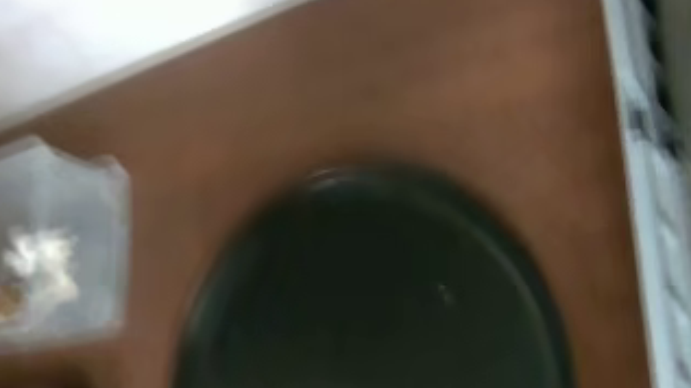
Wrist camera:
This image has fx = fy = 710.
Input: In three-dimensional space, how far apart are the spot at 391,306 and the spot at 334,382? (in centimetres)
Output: Approximately 7.6 cm.
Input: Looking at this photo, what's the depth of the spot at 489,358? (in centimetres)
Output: About 47.5 cm.
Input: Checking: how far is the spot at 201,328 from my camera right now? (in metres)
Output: Maybe 0.635 m.
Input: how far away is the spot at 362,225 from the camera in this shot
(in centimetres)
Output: 55.9 cm, roughly.
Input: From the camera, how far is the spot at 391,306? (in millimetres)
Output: Roughly 528 mm.
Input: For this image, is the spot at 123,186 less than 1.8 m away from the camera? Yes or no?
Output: yes
